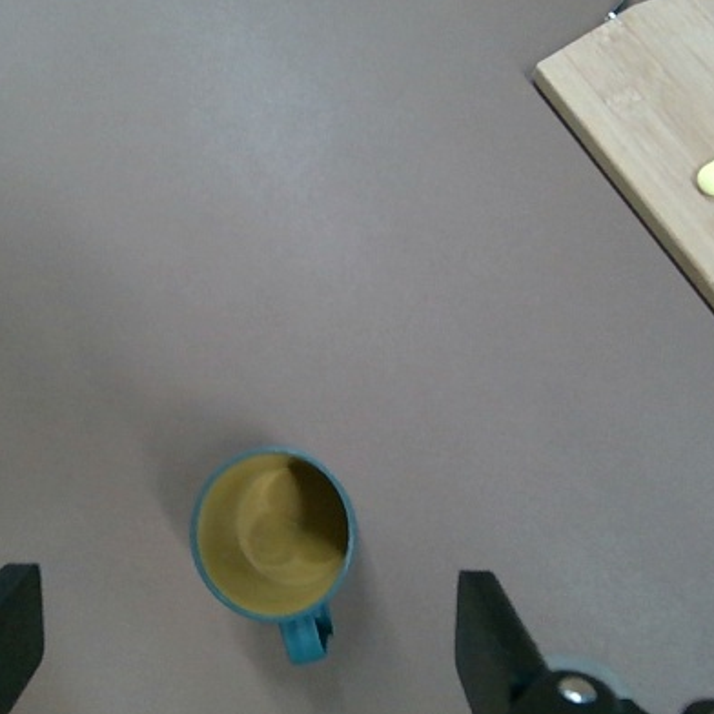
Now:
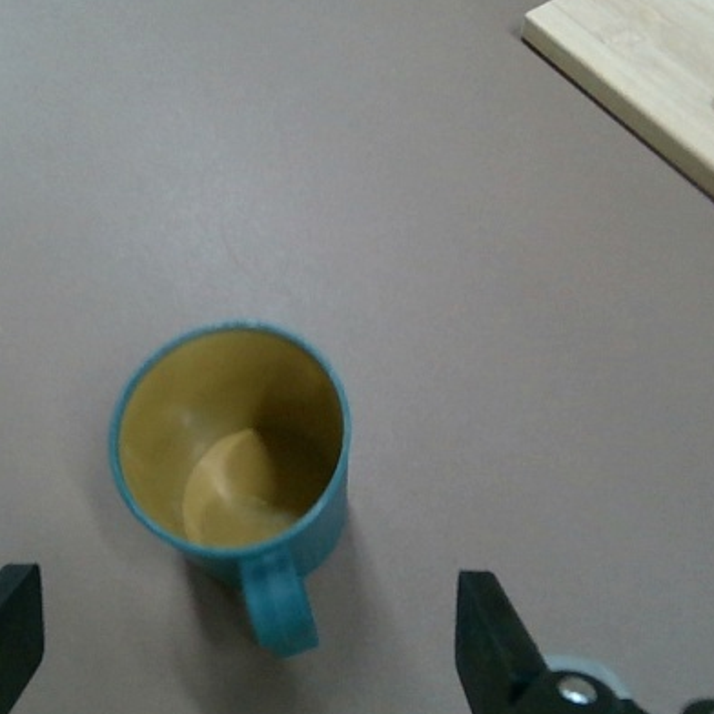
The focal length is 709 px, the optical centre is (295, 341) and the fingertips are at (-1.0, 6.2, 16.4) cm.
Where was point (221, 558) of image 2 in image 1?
[268, 620]
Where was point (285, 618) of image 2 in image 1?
[308, 651]
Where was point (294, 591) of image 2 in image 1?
[314, 637]
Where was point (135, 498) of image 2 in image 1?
[203, 558]
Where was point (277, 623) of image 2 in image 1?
[304, 656]
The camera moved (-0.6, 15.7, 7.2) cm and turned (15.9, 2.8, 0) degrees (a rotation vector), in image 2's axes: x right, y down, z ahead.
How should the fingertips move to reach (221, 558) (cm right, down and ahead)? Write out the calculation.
In image 1: (268, 620)
Lens distortion: small
With the camera's turn undone = (268, 620) rotated by (-15.9, -2.8, 0) degrees = (225, 884)
Disparity in y = 884 - 558 = 326 px
Pixels from centre = 884 - 341 = 543 px
Depth = (focal length * move down - pixels from centre * move ahead) / disparity = (709 * 15.7 - 543 * 7.2) / 326 = (11131.3 - 3909.6) / 326 = 7221.7 / 326 = 22.2 cm
Right of the camera = (x - centre x) * depth / focal length = (221 - 295) * 22.2 / 709 = -2.3 cm
Down from the camera = (y - centre y) * depth / focal length = (558 - 341) * 22.2 / 709 = 6.8 cm
Offset = (right, down, depth) - fingertips = (-2.3, 6.8, 22.2) - (-1.0, 6.2, 16.4) = (-1.3, 0.6, 5.8) cm
Between the fingers? no
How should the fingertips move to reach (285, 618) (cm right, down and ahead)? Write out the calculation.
In image 1: (308, 651)
Lens distortion: small
With the camera's turn undone = (308, 651) rotated by (-15.9, -2.8, 0) degrees = (272, 926)
Disparity in y = 926 - 618 = 308 px
Pixels from centre = 926 - 341 = 585 px
Depth = (focal length * move down - pixels from centre * move ahead) / disparity = (709 * 15.7 - 585 * 7.2) / 308 = (11131.3 - 4212) / 308 = 6919.3 / 308 = 22.5 cm
Right of the camera = (x - centre x) * depth / focal length = (285 - 295) * 22.5 / 709 = -0.3 cm
Down from the camera = (y - centre y) * depth / focal length = (618 - 341) * 22.5 / 709 = 8.8 cm
Offset = (right, down, depth) - fingertips = (-0.3, 8.8, 22.5) - (-1.0, 6.2, 16.4) = (0.7, 2.6, 6.1) cm
Between the fingers? no
